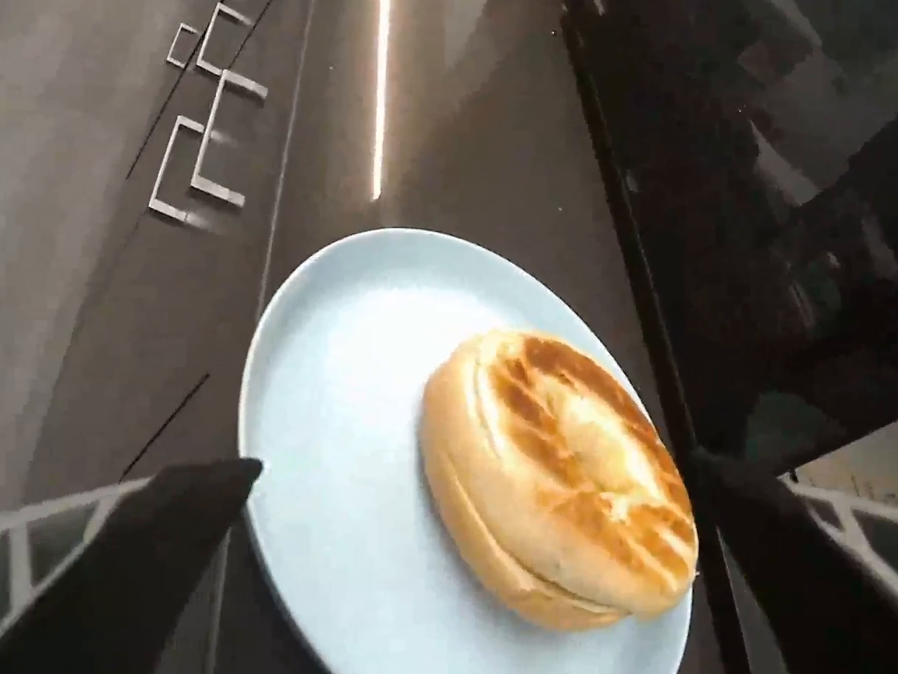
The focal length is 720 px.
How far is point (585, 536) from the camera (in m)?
0.206
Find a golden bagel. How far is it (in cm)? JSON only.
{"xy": [562, 484], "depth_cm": 21.1}
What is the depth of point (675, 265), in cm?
37.4
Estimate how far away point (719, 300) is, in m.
0.341
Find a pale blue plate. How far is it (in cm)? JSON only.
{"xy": [358, 484], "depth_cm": 21.4}
